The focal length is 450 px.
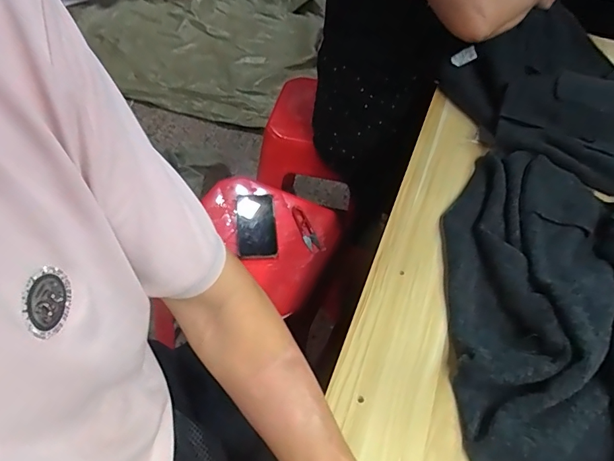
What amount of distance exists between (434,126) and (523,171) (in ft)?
0.656

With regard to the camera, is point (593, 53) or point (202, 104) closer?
point (593, 53)

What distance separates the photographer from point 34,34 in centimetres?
22.2

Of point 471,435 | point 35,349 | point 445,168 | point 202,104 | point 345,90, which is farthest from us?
point 202,104

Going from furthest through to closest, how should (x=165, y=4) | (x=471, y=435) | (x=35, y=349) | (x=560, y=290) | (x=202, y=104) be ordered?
(x=165, y=4) > (x=202, y=104) > (x=560, y=290) > (x=471, y=435) > (x=35, y=349)

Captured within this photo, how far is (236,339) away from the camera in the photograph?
1.254 feet

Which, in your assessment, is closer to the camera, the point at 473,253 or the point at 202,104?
the point at 473,253

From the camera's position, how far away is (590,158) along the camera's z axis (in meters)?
0.724

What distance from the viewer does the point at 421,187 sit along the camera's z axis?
2.417 ft

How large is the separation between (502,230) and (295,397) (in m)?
0.388

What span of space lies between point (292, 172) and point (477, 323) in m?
0.715

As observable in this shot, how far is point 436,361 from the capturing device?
0.513 meters

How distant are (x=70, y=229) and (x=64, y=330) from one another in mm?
57

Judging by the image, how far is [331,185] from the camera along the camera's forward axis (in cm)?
162.6

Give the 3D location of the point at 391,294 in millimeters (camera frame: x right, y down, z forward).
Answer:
(108, 82, 572)

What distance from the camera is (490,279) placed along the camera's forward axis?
0.562m

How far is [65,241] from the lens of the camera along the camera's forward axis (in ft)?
0.811

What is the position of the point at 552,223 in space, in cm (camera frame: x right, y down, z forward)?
(33.6, -0.9, 61.7)

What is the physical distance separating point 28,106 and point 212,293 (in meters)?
0.208

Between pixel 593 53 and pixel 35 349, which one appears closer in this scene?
pixel 35 349

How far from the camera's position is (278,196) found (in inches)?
37.97

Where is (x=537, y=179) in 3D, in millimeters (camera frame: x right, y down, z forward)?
(341, -76, 666)

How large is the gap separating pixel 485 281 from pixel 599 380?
0.154m
